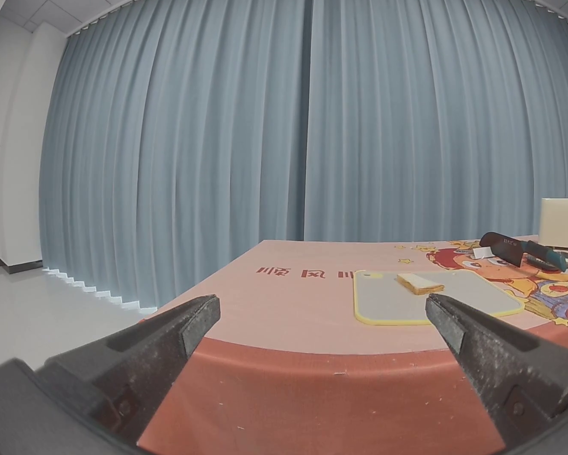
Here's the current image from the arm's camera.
3D dist the surface at x=275, y=175 to the surface at x=517, y=252: 114 cm
the surface at x=465, y=121 depth: 99 cm
the surface at x=275, y=175 observed depth: 126 cm
the surface at x=359, y=84 to the surface at x=465, y=121 straight line: 71 cm
distance camera to the surface at x=184, y=354: 8 cm
closest between the surface at x=359, y=84 and the surface at x=225, y=361: The surface at x=225, y=361
the surface at x=184, y=354–the surface at x=225, y=361 distance: 16 cm
nearest pick (the surface at x=517, y=252, the surface at x=486, y=46): The surface at x=517, y=252
